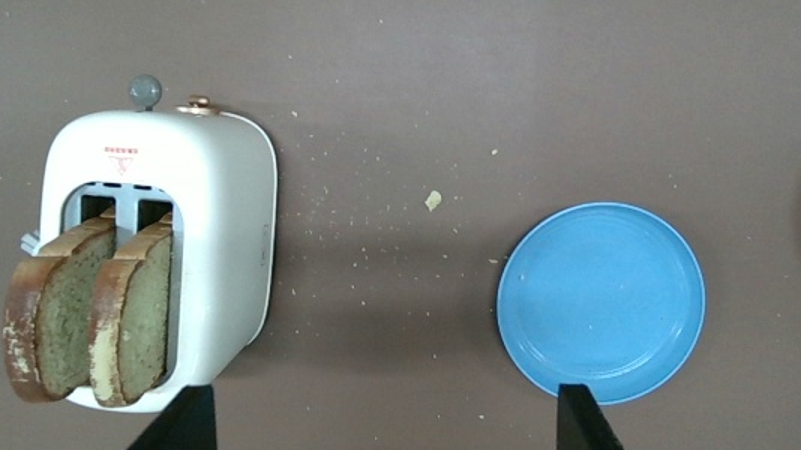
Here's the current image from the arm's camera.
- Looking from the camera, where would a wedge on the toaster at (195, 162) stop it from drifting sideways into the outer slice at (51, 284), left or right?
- Left
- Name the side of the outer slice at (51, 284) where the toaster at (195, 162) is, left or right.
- Right
